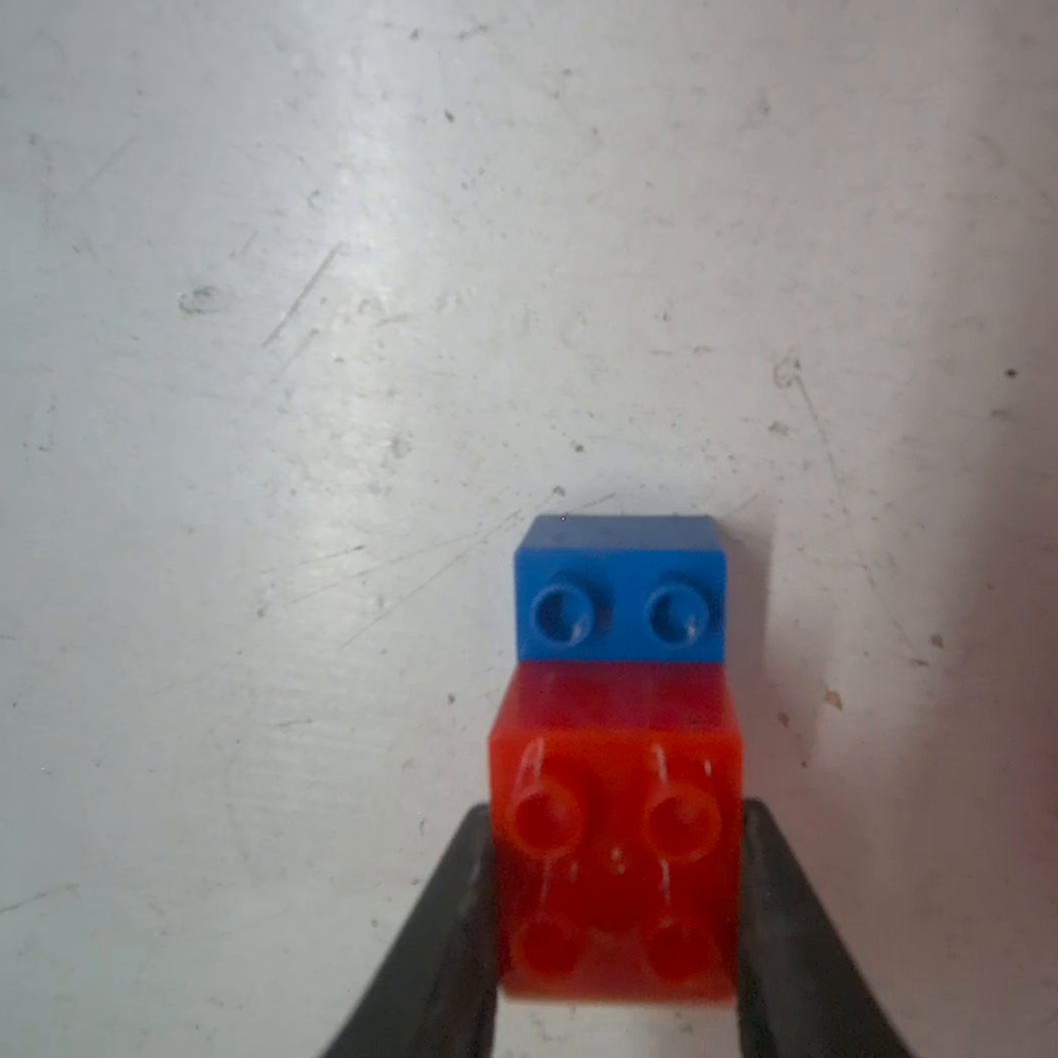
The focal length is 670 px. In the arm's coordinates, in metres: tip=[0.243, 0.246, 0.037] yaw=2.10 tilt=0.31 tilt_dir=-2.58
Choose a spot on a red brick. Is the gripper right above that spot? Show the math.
Red brick: at (615, 856)
Going straight down, the gripper lands at: (629, 840)
Offset right in the image ≈ -0.001 m
Offset up in the image ≈ 0.005 m (measured parallel to the ground, though from here the point appears below the landing spot)
Image right, in the arm's axes = (cos(yaw), sin(yaw)) = (cos(2.10), sin(2.10)) = (-0.505, 0.863)
Image up, in the arm's axes = (-sin(yaw), cos(yaw)) = (-0.863, -0.505)
Move = offset right × image right + offset up × image up = -0.001 × (-0.505, 0.863) + 0.005 × (-0.863, -0.505) = (-0.004, -0.003) m
Goal = tip + move = (0.243, 0.246) + (-0.004, -0.003) = (0.239, 0.243) m
Length of the move = √((-0.004)² + (-0.003)²) = 0.005 m
Lined up (within 0.02 m)? 0.005 < 0.02, so yes
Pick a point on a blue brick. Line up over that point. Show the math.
Blue brick: at (621, 595)
Going straight down, the gripper lands at: (629, 840)
Offset right in the image ≈ -0.002 m
Offset up in the image ≈ 0.030 m
Image right, in the arm's axes = (cos(yaw), sin(yaw)) = (cos(2.10), sin(2.10)) = (-0.505, 0.863)
Image up, in the arm's axes = (-sin(yaw), cos(yaw)) = (-0.863, -0.505)
Move = offset right × image right + offset up × image up = -0.002 × (-0.505, 0.863) + 0.030 × (-0.863, -0.505) = (-0.025, -0.017) m
Goal = tip + move = (0.243, 0.246) + (-0.025, -0.017) = (0.218, 0.229) m
Length of the move = √((-0.025)² + (-0.017)²) = 0.030 m
Already lined up (within 0.02 m)? 0.030 ≥ 0.02, so no
